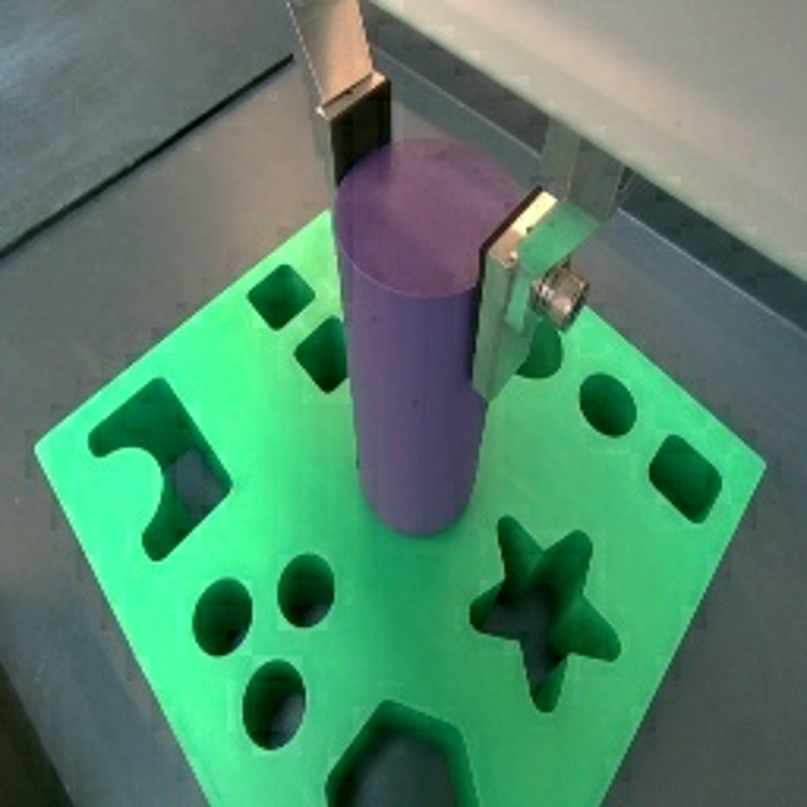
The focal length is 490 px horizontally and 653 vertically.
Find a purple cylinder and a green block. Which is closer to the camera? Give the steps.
Purple cylinder: pixel (414, 219), depth ≈ 13.1 cm
Green block: pixel (222, 414), depth ≈ 22.2 cm
Depths: 13.1 < 22.2
Answer: purple cylinder
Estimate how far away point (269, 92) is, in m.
0.42
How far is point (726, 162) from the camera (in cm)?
6.4
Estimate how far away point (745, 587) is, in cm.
24.5
